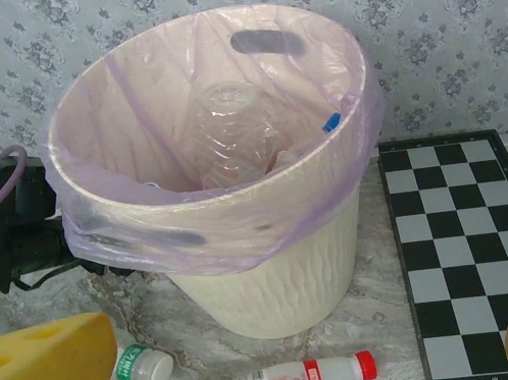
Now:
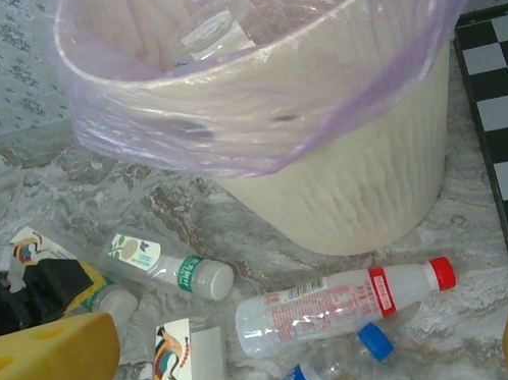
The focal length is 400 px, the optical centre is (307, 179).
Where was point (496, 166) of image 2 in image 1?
[410, 273]
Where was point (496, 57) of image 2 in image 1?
[410, 181]
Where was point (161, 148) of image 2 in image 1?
[154, 261]
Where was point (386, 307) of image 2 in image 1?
out of view
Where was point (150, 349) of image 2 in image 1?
out of view
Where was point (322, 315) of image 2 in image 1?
out of view
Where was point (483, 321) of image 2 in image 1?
out of view
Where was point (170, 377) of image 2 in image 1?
out of view
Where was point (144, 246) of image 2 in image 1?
hidden
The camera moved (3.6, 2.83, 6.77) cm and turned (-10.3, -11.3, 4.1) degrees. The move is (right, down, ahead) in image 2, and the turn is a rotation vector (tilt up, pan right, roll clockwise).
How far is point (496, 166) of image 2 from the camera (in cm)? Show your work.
Same point in image 1: (410, 273)
Lens distortion: small
Corrected for the turn = (410, 273) rotated by (10.3, 11.3, -4.1) degrees = (500, 193)
Disparity in y = 193 - 166 = 27 px
Pixels from centre = 193 - 179 = 14 px
Depth = (focal length * move down - pixels from centre * move ahead) / disparity = (400 * 2.83 - 14 * 6.77) / 27 = (1132 - 94.78) / 27 = 1037.22 / 27 = 38.4 cm
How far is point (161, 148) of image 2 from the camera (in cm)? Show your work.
Same point in image 1: (154, 261)
Lens distortion: small
Corrected for the turn = (154, 261) rotated by (10.3, 11.3, -4.1) degrees = (245, 193)
Disparity in x = 245 - 161 = 84 px
Pixels from centre = 245 - 307 = -62 px
Depth = (focal length * move right - pixels from centre * move ahead) / disparity = (400 * 3.6 - (-62) * 6.77) / 84 = (1440 - (-419.74)) / 84 = 1859.74 / 84 = 22.1 cm
